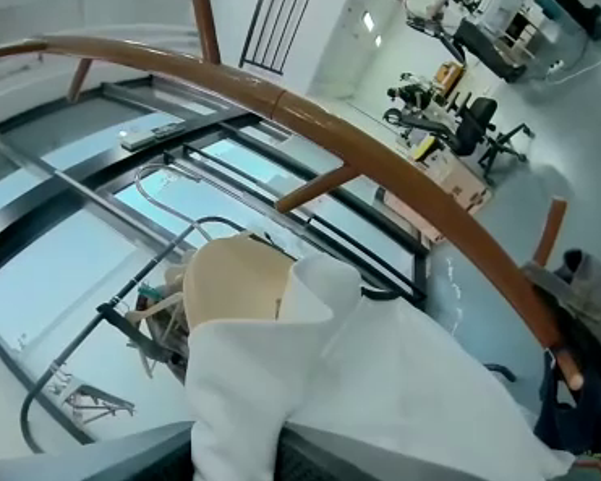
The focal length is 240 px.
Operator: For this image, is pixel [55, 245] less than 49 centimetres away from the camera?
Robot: no
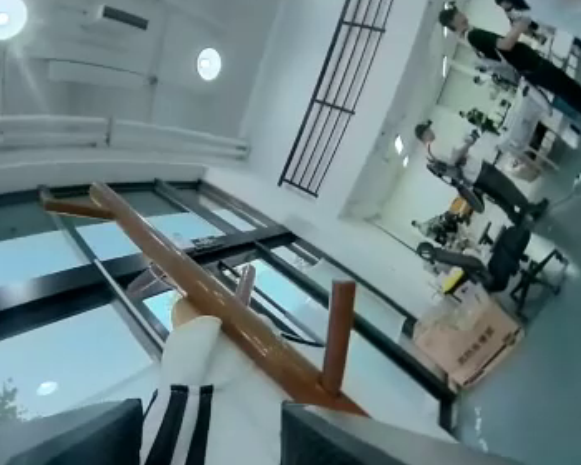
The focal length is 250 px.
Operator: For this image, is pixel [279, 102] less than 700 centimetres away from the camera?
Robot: yes
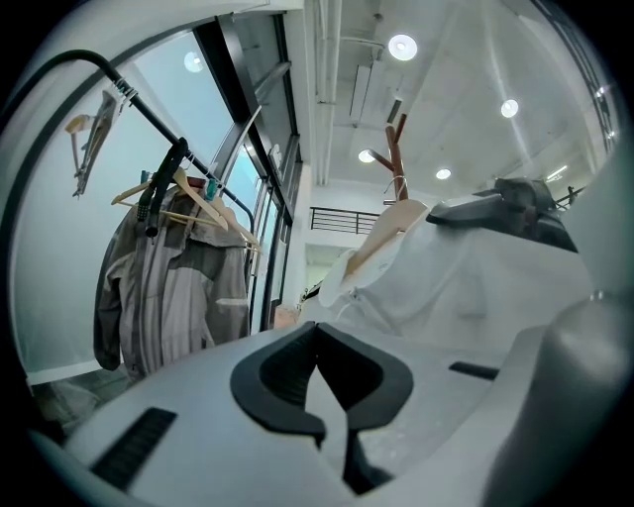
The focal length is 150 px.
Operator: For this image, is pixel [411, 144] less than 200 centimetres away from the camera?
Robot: no
